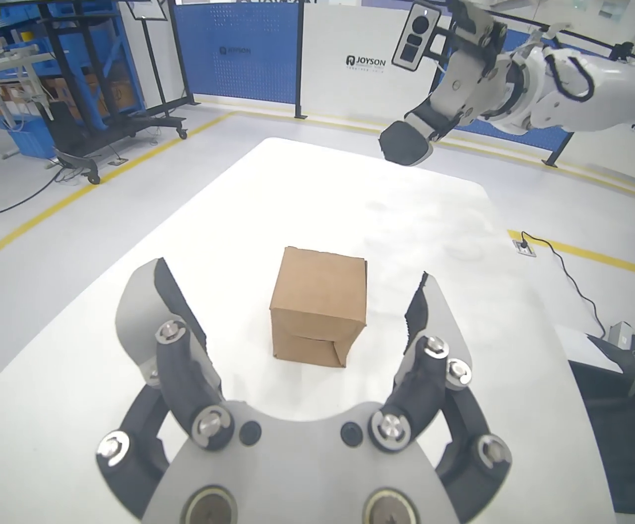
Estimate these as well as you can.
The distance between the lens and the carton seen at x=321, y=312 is 186mm.
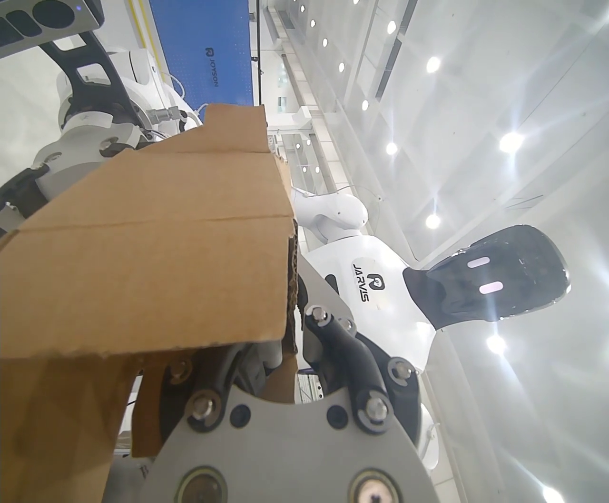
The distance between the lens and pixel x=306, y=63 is 6355mm.
